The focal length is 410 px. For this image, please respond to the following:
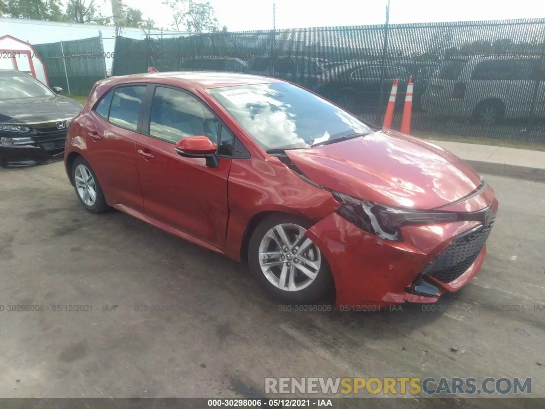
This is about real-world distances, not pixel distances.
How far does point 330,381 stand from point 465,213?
137 centimetres

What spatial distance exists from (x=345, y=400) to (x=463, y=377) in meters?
0.73

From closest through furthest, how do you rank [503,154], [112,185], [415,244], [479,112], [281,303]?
[415,244] → [281,303] → [112,185] → [503,154] → [479,112]

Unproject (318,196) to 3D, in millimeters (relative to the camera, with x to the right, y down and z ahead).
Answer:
(303, -53, 2688)

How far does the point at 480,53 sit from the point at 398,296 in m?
8.46

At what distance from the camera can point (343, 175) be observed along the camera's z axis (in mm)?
2723

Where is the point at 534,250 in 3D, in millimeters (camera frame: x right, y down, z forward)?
(2518, 443, 3926)

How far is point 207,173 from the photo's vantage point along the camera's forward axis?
127 inches

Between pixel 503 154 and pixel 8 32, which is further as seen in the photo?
pixel 8 32

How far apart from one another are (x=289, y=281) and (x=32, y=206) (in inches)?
154

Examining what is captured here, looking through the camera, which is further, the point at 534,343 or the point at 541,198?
the point at 541,198

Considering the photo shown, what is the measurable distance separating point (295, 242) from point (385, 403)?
3.70ft

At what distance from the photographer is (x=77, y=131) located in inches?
185

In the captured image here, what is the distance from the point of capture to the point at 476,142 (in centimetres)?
887

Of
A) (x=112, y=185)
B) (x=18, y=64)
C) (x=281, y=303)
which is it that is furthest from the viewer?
(x=18, y=64)

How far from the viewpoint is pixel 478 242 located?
9.21ft

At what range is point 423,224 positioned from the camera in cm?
254

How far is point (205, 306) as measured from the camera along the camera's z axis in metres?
3.09

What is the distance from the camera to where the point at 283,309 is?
3.04 metres

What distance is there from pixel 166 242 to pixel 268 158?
5.70ft

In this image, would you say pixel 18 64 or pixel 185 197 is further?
pixel 18 64

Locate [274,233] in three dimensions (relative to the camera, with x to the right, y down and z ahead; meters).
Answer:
(0.01, 0.21, 2.97)

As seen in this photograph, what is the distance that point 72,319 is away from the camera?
9.70 ft
